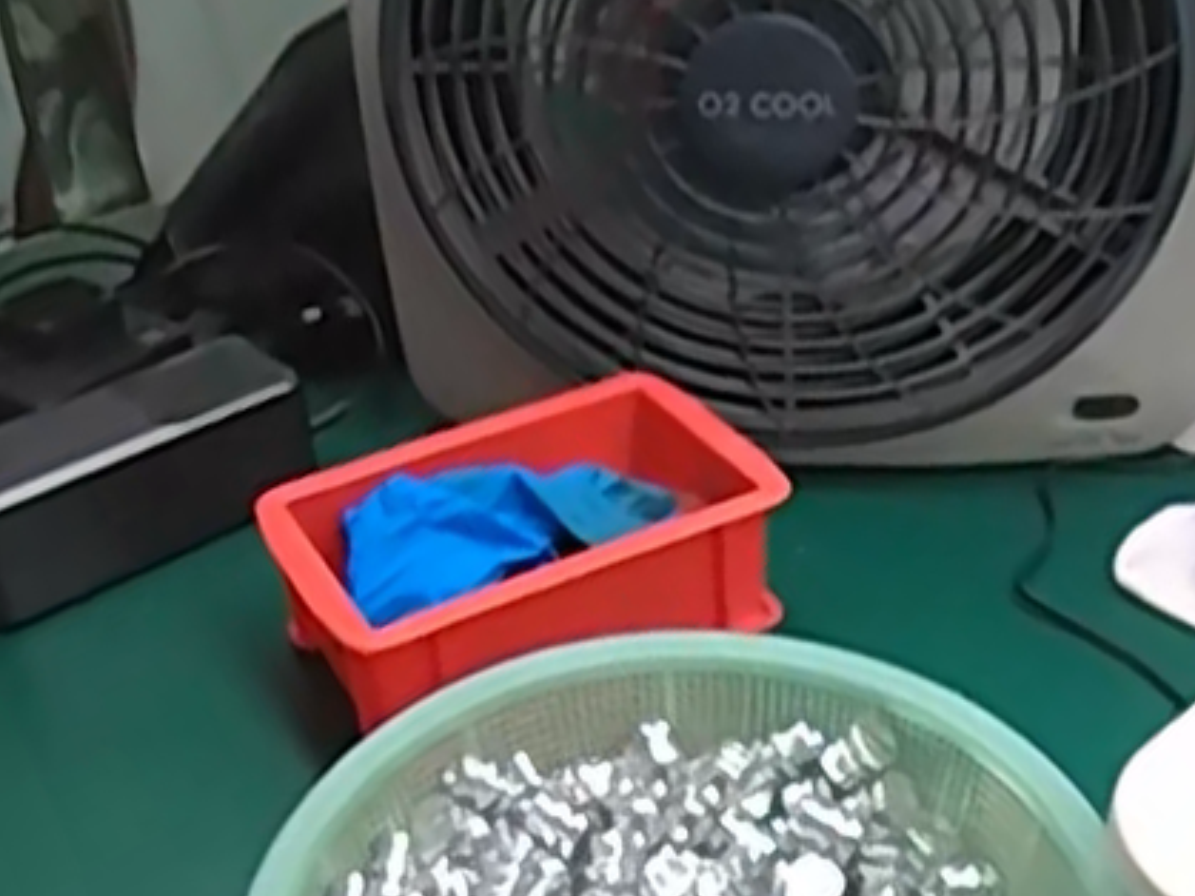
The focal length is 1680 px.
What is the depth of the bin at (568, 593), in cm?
52.8
